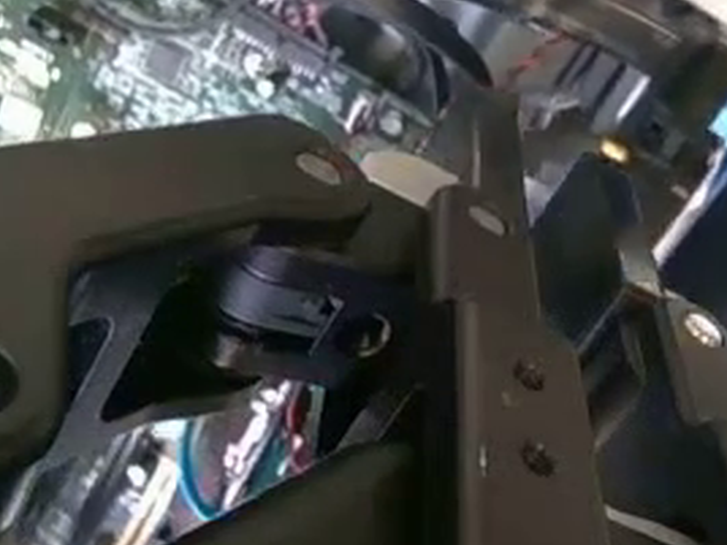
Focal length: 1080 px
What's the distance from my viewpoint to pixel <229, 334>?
Pixel <229, 334> sits about 10.8 cm away.
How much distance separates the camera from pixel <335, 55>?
33.1 cm, roughly.
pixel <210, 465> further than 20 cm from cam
yep
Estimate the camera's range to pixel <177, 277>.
Its depth is about 9.9 cm.
